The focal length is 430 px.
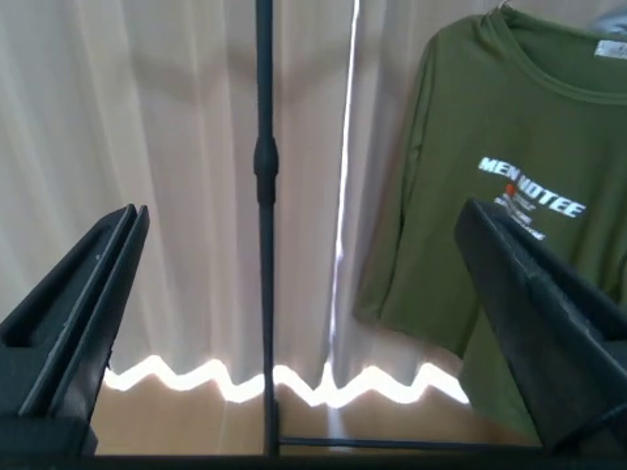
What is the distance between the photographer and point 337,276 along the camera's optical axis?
98.2 cm

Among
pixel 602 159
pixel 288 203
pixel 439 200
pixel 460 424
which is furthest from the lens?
pixel 460 424

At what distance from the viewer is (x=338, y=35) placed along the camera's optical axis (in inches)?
26.97

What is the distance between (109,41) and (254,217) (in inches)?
16.03

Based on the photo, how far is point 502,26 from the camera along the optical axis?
51.1 centimetres

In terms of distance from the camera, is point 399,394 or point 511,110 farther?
point 399,394

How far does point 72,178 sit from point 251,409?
0.731 meters

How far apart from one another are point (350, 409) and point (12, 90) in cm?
105.8

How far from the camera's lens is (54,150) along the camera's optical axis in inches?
30.62

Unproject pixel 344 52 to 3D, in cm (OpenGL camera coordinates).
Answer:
(4.7, 29.6, -70.1)

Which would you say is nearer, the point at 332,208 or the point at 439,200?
the point at 439,200

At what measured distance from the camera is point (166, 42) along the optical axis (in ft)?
2.192

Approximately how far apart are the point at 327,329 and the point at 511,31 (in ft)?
2.493

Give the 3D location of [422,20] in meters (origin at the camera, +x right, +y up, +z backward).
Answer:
(0.167, 0.335, -0.684)

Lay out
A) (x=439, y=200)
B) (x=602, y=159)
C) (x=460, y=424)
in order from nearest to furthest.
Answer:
(x=602, y=159) < (x=439, y=200) < (x=460, y=424)

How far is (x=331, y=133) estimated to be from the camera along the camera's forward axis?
781 millimetres

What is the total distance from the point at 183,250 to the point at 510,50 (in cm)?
69.9

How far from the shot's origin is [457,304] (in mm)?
736

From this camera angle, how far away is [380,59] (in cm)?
71.7

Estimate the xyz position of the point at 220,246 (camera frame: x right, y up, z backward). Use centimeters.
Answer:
(-20.3, -2.3, -90.8)

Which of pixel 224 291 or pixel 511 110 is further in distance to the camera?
pixel 224 291

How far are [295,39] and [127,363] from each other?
96.5 cm

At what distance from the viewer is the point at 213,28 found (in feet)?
2.164
